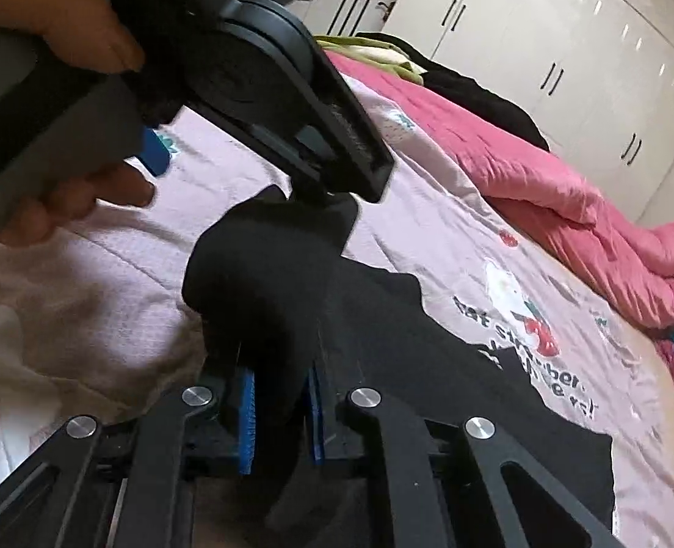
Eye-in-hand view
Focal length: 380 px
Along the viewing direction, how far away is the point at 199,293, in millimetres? 110 mm
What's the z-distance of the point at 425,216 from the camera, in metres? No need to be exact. 0.50 m
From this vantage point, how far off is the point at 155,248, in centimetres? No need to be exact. 22 cm
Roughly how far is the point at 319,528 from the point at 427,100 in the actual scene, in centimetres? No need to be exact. 90 cm
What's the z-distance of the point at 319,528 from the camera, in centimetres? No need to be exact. 14 cm
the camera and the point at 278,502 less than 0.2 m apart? yes
